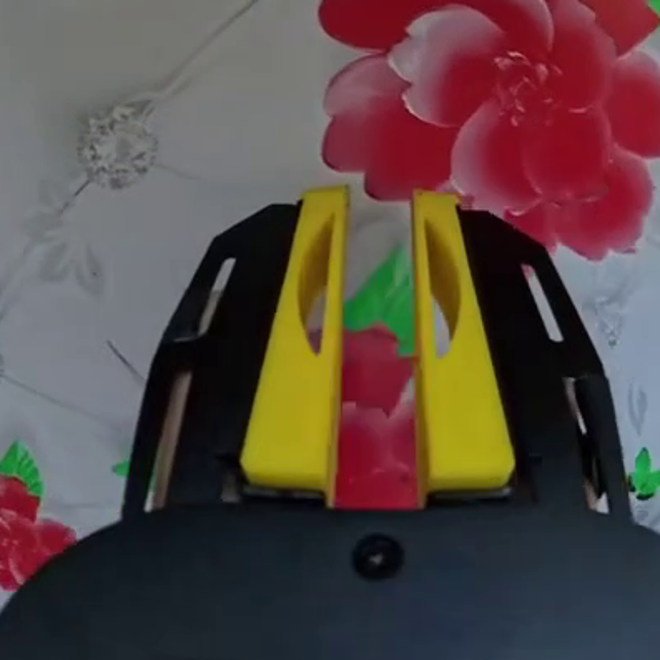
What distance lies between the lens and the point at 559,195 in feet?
0.635

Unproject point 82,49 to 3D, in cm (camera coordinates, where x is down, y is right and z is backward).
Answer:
(-10.9, -11.0, -15.9)

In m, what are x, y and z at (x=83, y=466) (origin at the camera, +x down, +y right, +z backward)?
(0.067, -0.111, -0.200)

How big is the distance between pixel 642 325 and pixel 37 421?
297 millimetres

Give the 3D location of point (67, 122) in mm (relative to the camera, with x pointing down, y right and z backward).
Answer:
(-78, -112, -166)

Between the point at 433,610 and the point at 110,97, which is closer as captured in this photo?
the point at 433,610

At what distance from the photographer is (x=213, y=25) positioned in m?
0.162

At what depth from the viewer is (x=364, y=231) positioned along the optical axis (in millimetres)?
188

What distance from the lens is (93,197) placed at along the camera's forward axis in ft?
0.571

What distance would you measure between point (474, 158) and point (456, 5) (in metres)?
0.073

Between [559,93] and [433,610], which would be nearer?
[433,610]

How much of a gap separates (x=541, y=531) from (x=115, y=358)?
17.8cm

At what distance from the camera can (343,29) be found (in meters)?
0.167

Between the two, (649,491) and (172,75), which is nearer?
(172,75)

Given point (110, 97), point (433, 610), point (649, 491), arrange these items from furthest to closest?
point (649, 491), point (110, 97), point (433, 610)

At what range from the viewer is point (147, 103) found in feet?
0.549

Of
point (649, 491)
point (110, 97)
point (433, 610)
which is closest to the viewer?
point (433, 610)

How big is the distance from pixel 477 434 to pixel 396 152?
0.465ft

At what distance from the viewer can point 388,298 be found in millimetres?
195

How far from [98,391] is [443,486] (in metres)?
0.169

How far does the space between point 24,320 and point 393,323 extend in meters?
0.159

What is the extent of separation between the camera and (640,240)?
8.03 inches

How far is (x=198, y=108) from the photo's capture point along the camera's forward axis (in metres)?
0.170
